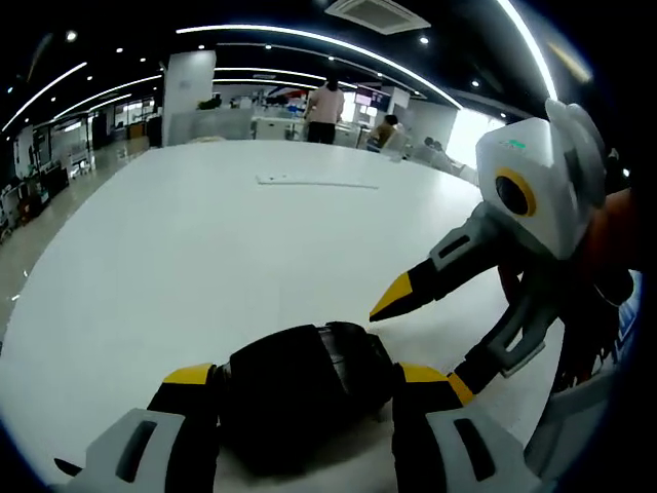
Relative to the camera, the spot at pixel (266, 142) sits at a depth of 33 inches.
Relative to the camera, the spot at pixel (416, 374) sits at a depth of 3 inches.
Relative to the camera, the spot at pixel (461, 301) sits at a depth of 9 inches.
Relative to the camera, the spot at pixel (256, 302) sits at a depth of 8 inches.
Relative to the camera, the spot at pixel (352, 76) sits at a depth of 186 inches.
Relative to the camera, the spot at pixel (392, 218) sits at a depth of 15 inches.
